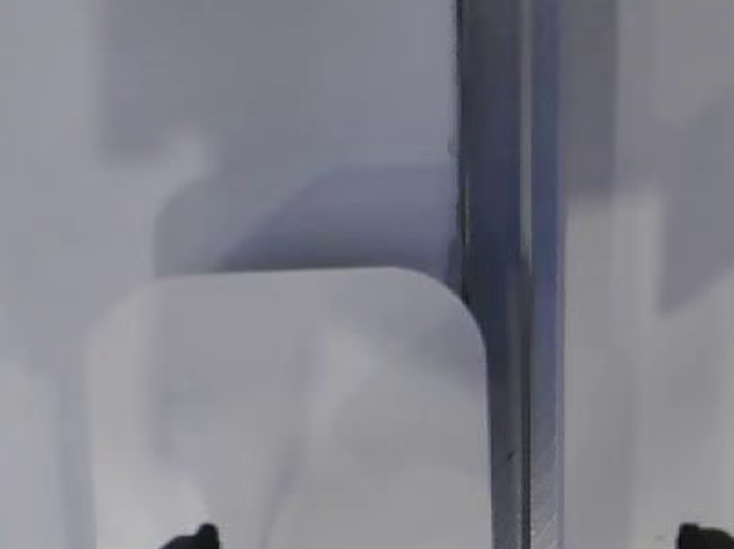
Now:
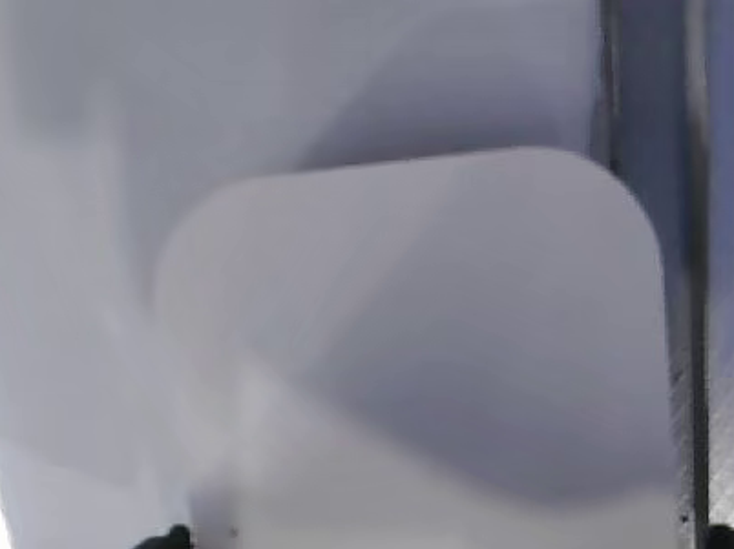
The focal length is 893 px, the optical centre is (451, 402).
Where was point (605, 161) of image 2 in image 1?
[454, 285]
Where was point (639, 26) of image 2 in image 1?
[484, 189]
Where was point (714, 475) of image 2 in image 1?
[536, 537]
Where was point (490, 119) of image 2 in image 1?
[369, 248]
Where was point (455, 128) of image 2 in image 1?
[341, 252]
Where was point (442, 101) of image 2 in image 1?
[332, 231]
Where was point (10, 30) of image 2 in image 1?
out of view
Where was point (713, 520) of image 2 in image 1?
out of view
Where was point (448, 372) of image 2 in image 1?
[320, 437]
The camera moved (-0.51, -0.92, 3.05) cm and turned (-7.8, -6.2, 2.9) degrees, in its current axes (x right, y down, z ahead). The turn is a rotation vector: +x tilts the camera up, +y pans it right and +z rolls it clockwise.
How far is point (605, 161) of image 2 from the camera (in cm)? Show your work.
Match in image 1: (454, 285)
Lens distortion: small
Corrected for the turn = (454, 285) rotated by (7.8, 6.2, -2.9) degrees = (543, 155)
Parallax in x = 543 - 605 = -62 px
Pixels from centre = 543 - 451 = 92 px
Depth = (focal length · move right - pixels from centre · move ahead) / parallax = (893 · (-0.51) - 92 · 3.05) / (-62) = (-455.43 - 280.6) / (-62) = -736.03 / (-62) = 11.9 cm
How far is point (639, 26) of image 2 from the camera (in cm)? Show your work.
Match in image 1: (484, 189)
Lens distortion: small
Corrected for the turn = (484, 189) rotated by (7.8, 6.2, -2.9) degrees = (571, 49)
Parallax in x = 571 - 639 = -68 px
Pixels from centre = 571 - 451 = 120 px
Depth = (focal length · move right - pixels from centre · move ahead) / parallax = (893 · (-0.51) - 120 · 3.05) / (-68) = (-455.43 - 366) / (-68) = -821.43 / (-68) = 12.1 cm
